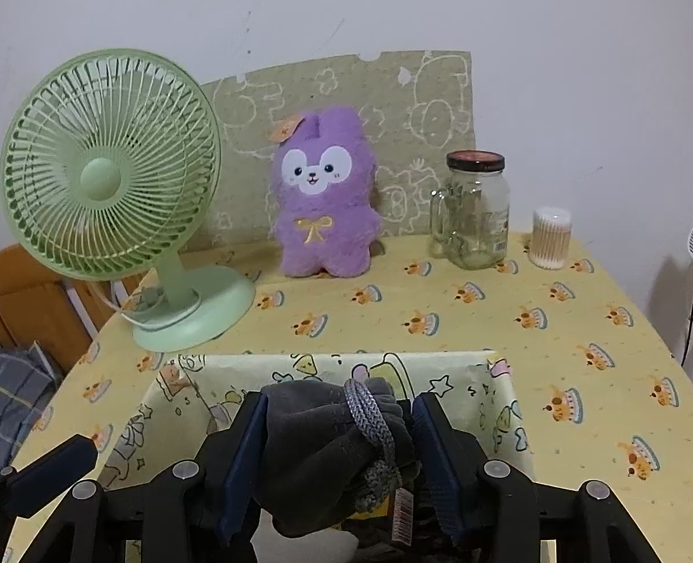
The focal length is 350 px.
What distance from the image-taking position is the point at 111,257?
269mm

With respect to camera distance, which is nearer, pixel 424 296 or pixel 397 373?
pixel 397 373

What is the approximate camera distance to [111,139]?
224mm

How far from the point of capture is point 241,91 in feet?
1.457

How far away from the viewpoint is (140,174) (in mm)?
249

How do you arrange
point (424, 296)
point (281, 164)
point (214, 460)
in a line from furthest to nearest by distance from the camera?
point (281, 164) > point (424, 296) > point (214, 460)

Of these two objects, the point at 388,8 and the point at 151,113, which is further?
the point at 388,8

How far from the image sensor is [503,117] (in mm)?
437

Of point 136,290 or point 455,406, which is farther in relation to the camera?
point 136,290

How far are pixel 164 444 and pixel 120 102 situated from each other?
26.0 centimetres

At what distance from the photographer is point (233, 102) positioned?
1.483 ft

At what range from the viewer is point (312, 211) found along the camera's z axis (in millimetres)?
423

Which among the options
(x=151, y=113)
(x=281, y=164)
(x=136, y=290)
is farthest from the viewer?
(x=136, y=290)

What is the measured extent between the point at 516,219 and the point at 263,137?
0.405 meters

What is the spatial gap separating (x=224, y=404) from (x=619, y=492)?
28.1 cm

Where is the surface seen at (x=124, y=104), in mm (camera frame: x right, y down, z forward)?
(-179, -150, 222)

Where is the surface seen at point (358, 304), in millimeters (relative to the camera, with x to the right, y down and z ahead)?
(14, 26, 398)

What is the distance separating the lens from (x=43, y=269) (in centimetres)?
57.9

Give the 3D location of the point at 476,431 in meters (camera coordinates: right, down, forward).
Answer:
(0.073, 0.082, 0.176)

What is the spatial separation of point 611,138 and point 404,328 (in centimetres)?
47.4

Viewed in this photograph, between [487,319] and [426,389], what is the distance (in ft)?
0.644

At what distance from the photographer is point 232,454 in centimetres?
8.0

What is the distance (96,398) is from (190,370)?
8.83 inches
